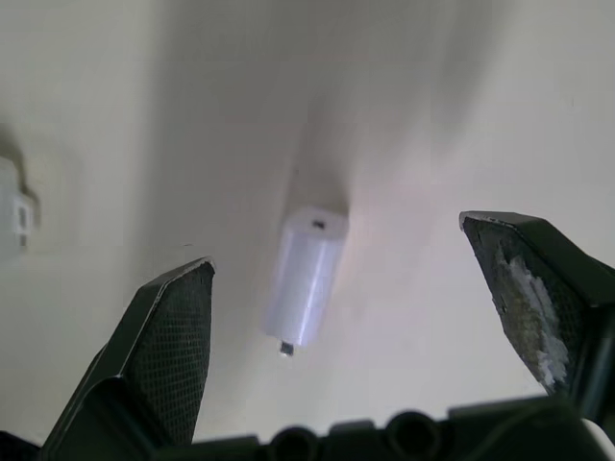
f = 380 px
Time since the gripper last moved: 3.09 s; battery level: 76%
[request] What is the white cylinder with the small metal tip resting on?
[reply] It is resting on a plain, pale surface.
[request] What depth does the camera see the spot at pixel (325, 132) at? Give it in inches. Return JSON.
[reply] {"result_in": 5.9}
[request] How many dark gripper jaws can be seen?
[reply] Two
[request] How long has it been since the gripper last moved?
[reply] 3.09 s
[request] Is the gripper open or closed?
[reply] The gripper is open.
